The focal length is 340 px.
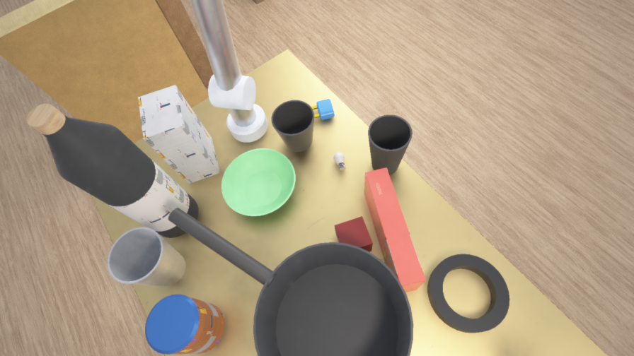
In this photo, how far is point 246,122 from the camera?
668 mm

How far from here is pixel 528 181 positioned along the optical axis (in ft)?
4.774

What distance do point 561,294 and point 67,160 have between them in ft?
4.988

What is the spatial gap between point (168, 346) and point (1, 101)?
7.688 feet

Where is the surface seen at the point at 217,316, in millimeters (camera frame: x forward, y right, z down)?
(525, -151, 211)

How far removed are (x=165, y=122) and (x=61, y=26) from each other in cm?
93.9

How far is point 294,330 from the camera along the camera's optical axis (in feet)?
1.751

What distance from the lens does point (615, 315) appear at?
3.959ft

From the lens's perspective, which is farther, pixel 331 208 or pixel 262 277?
pixel 331 208

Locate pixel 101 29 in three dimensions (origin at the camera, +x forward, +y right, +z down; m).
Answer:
(1.210, -0.756, -0.523)

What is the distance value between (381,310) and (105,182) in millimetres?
429

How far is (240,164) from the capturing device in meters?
0.653

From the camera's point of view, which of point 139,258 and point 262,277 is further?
point 139,258

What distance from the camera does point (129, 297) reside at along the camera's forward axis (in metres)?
1.407

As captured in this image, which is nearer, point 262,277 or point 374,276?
point 262,277

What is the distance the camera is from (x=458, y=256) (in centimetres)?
53.8

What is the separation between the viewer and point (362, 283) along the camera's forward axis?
554 millimetres
